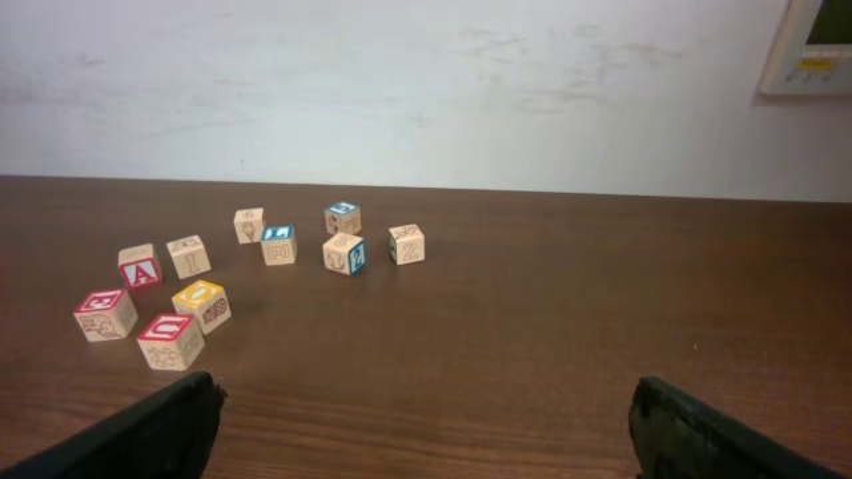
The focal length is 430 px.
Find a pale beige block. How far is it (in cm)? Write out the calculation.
Pixel: (249, 224)
Edges: (249, 209), (249, 242)
Apparent span = 242 - 209 = 33 px
Actual span: about 3.8 cm
Depth = focal length * actual span / apparent span = 430 * 3.8 / 33 = 49.5 cm
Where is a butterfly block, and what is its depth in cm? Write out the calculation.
Pixel: (169, 339)
Edges: (171, 314), (171, 369)
Apparent span = 369 - 314 = 55 px
Actual span: about 4.1 cm
Depth = focal length * actual span / apparent span = 430 * 4.1 / 55 = 32.1 cm
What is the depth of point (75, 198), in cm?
61.5
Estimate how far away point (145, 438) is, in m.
0.071
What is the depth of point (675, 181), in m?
0.587
